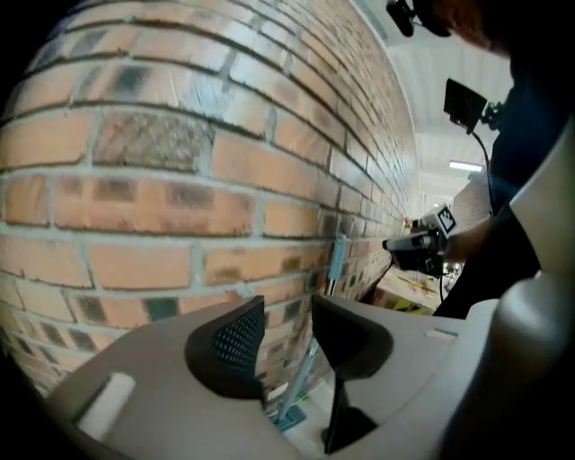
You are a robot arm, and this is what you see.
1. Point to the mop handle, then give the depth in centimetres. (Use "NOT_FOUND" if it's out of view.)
x=334, y=261, 26.6 centimetres
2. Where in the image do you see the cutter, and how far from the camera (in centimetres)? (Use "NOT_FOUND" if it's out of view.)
NOT_FOUND
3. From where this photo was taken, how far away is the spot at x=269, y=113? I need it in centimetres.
14.1 centimetres
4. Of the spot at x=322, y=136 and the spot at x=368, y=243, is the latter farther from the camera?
yes
